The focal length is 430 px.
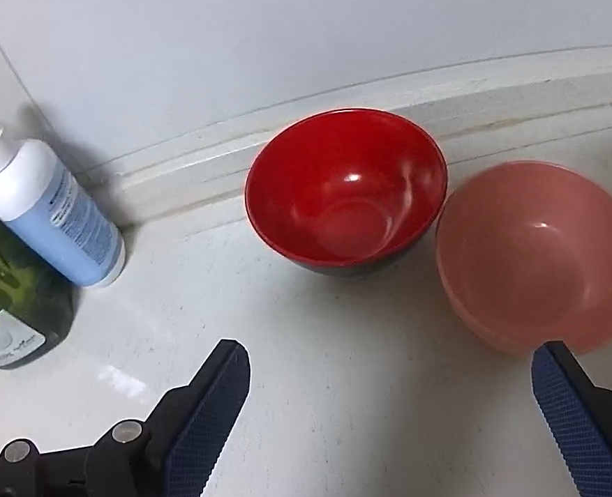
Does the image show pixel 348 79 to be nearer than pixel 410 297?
No

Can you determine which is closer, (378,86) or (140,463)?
(140,463)

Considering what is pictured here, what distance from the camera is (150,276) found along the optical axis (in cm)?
32.0

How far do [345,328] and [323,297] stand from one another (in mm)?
27

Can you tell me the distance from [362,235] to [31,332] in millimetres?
260

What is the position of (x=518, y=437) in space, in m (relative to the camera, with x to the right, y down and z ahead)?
(0.115, 0.110, 0.206)

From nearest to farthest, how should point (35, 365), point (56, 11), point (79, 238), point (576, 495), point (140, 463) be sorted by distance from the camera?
point (140, 463)
point (576, 495)
point (56, 11)
point (79, 238)
point (35, 365)

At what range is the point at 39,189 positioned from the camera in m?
0.234

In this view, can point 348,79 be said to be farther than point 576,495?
Yes

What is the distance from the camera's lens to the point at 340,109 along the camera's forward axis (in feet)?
0.999

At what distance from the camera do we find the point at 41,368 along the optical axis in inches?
11.76

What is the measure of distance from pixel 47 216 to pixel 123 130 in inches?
3.37

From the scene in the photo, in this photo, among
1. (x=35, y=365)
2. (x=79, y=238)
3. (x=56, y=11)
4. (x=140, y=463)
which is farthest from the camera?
(x=35, y=365)

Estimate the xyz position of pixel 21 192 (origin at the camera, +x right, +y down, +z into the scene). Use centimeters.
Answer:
(-18.3, -3.2, 22.7)

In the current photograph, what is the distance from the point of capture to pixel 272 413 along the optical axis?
24.7 cm

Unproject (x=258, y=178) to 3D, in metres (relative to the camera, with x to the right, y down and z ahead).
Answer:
(-0.031, -0.043, 0.268)

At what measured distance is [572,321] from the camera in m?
0.214

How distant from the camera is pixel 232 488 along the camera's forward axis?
227 mm

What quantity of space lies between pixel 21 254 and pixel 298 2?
25.4 centimetres

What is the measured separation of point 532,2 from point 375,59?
5.03 inches

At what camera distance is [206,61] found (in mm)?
258

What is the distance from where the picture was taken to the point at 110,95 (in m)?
0.262
